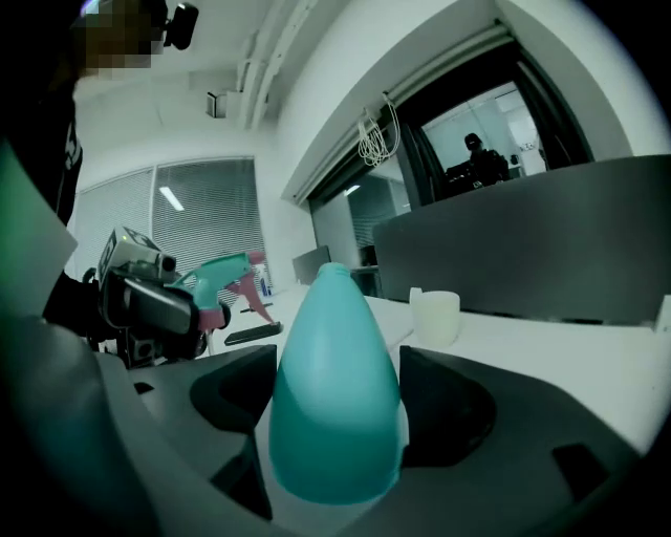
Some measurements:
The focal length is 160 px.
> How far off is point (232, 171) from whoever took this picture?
Approx. 1.44 metres.
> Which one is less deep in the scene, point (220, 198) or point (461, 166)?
Point (461, 166).
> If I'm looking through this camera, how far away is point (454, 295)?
Approx. 0.22 metres.
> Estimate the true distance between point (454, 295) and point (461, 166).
Approx. 0.97 metres.
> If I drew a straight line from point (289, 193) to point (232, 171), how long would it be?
Approx. 0.73 metres.
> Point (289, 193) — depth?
Approx. 1.63 metres.
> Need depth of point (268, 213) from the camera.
Approx. 1.66 metres.
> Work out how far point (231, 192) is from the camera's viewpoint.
Approx. 1.46 metres.
